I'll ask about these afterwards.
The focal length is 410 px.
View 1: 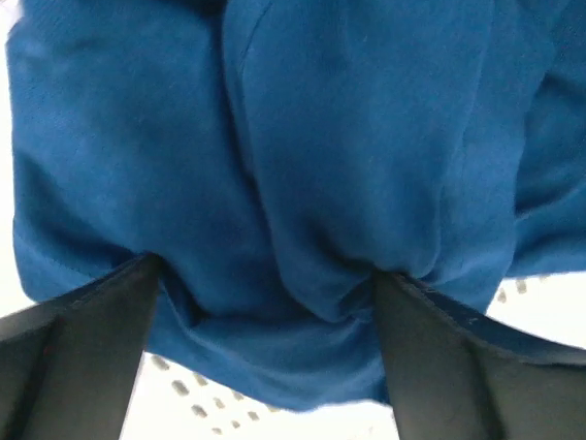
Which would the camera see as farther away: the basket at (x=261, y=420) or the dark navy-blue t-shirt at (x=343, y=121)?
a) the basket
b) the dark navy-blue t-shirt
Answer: a
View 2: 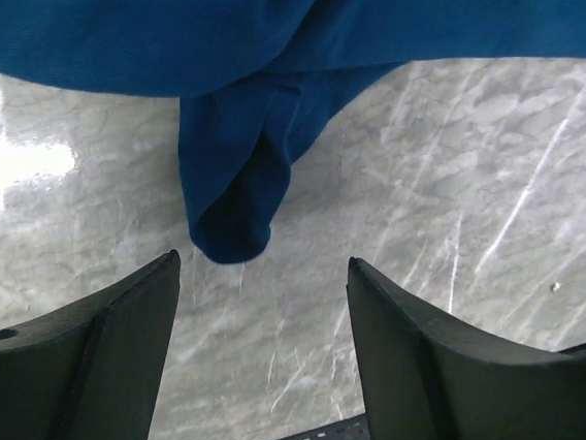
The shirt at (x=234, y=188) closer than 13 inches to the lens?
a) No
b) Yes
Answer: b
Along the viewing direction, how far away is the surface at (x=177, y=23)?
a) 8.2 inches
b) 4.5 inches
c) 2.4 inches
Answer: b
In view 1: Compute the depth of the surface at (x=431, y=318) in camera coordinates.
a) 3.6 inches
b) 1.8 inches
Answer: a
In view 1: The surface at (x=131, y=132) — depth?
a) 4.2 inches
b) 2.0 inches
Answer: a
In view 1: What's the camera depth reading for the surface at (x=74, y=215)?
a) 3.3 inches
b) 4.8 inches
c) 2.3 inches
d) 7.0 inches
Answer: b
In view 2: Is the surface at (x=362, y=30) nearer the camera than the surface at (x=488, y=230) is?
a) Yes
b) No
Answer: a
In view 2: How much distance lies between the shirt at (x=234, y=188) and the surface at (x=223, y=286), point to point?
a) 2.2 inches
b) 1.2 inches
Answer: a
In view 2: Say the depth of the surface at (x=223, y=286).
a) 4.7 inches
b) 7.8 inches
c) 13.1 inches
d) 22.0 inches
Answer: b
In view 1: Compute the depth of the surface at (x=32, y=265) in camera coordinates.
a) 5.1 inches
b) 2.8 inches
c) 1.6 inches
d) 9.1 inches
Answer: a
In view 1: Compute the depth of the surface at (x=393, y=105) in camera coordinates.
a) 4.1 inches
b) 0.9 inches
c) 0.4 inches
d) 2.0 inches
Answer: a
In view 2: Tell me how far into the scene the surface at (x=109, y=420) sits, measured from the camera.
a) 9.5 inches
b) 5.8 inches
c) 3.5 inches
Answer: c
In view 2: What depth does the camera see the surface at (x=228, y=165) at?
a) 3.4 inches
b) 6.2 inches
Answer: b
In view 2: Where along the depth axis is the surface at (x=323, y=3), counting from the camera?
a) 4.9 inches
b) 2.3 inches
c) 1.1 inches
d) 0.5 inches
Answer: a
